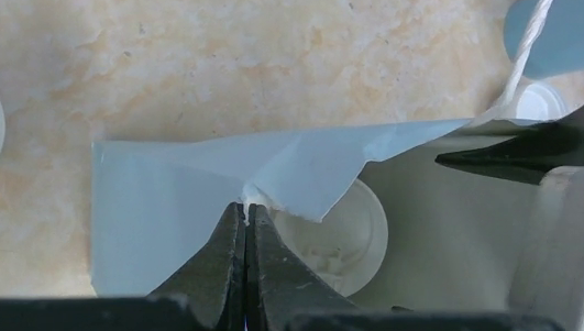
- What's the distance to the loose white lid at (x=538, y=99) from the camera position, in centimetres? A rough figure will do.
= 58
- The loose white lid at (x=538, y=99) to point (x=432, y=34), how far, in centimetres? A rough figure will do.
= 15
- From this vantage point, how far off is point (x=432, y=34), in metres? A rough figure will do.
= 0.56
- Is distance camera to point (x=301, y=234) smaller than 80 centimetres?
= Yes.
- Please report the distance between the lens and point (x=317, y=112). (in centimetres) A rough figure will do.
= 48
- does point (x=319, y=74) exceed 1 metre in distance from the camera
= No.
